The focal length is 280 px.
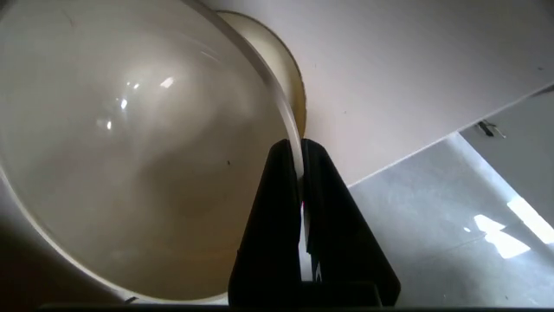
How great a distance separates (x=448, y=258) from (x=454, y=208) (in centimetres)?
9.9

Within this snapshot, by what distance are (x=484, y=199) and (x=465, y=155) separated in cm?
8.8

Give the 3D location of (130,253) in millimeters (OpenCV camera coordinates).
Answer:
(-82, 55, 158)

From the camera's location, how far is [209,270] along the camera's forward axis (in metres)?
0.148

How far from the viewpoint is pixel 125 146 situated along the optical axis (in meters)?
0.176

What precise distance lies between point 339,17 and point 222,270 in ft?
0.630

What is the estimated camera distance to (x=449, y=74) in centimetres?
18.9

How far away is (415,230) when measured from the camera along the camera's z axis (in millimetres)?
562

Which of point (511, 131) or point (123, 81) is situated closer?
point (123, 81)

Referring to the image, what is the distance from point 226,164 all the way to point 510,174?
35.0cm

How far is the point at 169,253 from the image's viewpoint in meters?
0.161

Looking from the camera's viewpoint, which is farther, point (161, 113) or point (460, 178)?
point (460, 178)

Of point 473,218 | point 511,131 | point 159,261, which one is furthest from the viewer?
point 473,218

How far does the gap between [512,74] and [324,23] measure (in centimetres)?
12.9

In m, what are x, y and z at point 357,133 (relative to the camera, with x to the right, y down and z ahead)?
(0.060, -0.016, 0.212)

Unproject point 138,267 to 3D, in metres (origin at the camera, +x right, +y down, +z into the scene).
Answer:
(-0.076, 0.061, 0.154)

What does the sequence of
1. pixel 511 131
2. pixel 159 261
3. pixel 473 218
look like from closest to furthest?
pixel 159 261
pixel 511 131
pixel 473 218

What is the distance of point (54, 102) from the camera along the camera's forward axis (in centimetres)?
15.5

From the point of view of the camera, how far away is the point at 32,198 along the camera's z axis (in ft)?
0.500

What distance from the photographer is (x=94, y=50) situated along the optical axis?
151 millimetres

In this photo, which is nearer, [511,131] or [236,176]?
[236,176]

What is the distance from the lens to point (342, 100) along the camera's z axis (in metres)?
0.215

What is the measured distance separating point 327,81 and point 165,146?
0.416 ft
